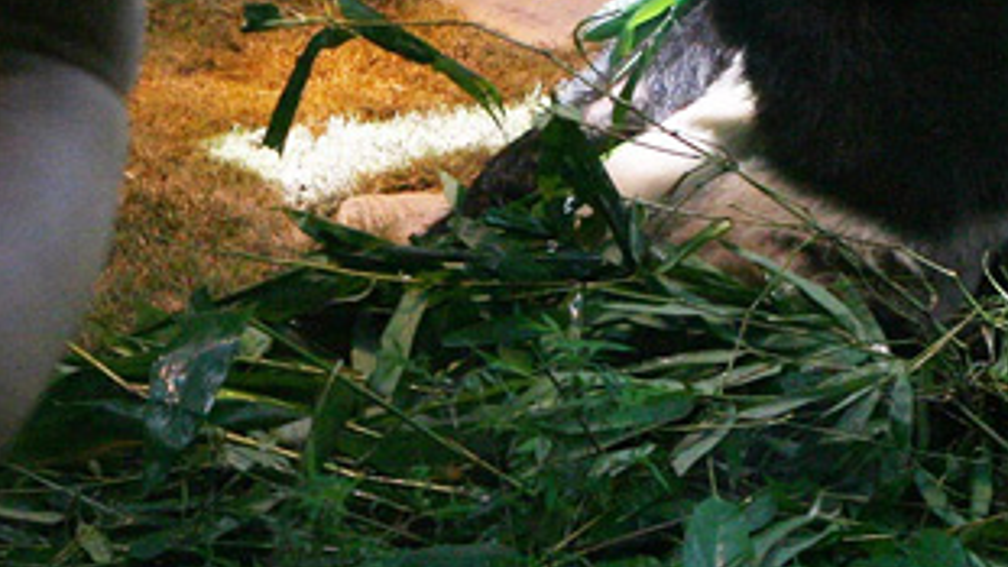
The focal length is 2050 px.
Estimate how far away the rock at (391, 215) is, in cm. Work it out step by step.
Edge pixels: (330, 215), (451, 208)
True size ~ 21.3 cm
Size in the image = sqrt((451 - 330)**2 + (215 - 208)**2) = 121 px
Depth = focal length * true size / size in the image = 2050 * 21.3 / 121 = 360.9 cm
